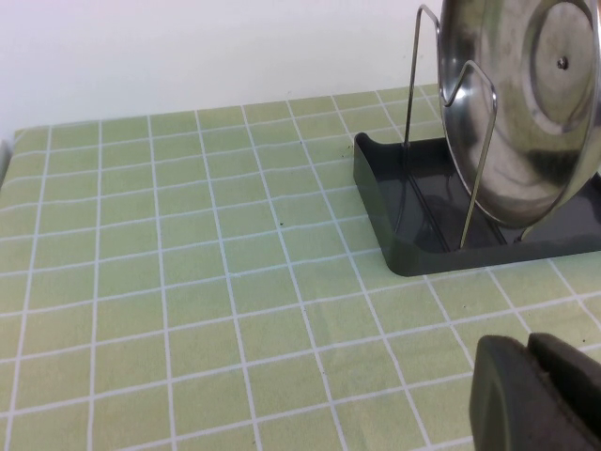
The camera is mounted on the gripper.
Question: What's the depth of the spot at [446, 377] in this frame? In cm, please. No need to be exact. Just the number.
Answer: 37

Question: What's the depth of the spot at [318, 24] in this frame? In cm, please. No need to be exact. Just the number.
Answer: 56

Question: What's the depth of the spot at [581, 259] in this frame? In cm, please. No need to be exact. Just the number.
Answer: 44

